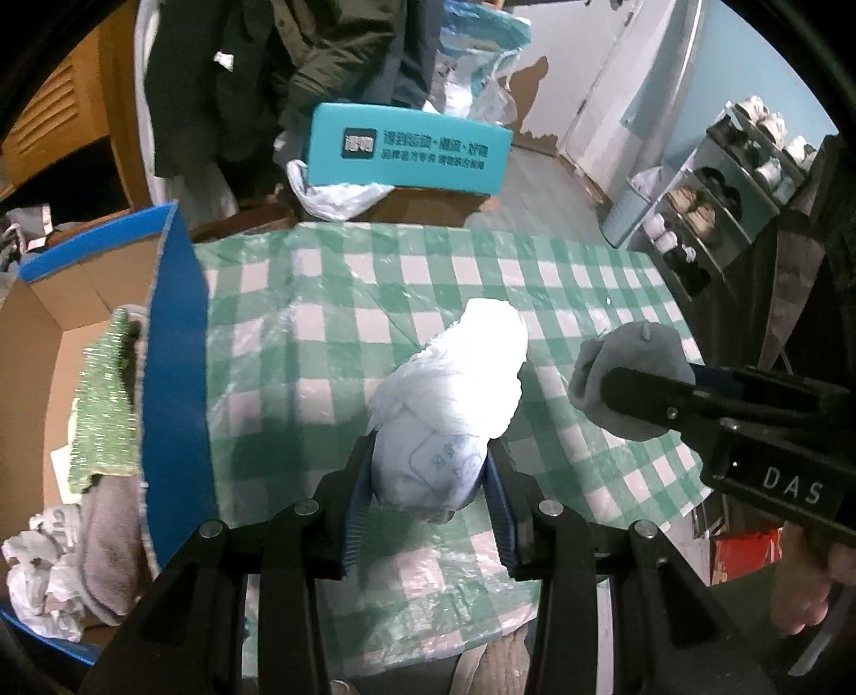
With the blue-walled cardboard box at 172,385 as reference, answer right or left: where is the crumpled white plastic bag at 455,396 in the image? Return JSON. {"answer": "right"}
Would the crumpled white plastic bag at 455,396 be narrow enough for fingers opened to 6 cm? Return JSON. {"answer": true}
